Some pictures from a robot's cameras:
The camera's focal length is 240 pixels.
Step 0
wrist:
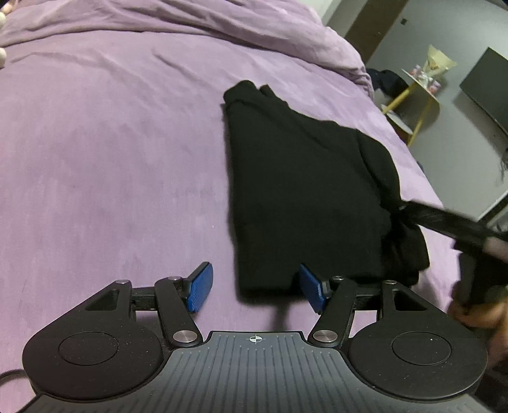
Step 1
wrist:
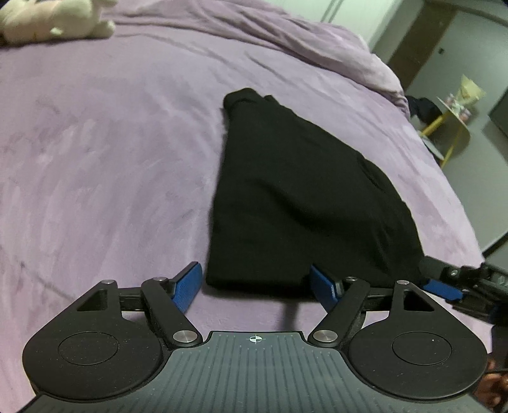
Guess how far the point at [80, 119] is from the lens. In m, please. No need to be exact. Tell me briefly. About 0.21 metres.
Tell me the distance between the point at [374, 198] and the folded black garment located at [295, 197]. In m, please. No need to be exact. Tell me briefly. Around 0.11 metres, point to point.
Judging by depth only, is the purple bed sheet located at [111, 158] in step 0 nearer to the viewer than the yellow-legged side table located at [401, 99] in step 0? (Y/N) Y
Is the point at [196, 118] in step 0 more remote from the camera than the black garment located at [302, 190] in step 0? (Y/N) Y
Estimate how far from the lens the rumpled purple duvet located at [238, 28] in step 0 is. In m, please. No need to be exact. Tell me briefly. About 0.54 metres from the camera.
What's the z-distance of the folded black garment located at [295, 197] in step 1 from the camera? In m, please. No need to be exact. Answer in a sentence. Its depth is about 0.19 metres.
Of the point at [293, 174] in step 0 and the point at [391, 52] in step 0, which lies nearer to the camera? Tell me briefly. Should be the point at [293, 174] in step 0.
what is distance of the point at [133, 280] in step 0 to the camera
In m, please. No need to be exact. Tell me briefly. Close to 0.14 metres.
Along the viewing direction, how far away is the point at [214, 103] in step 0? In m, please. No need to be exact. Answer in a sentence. It's roughly 0.31 metres from the lens.
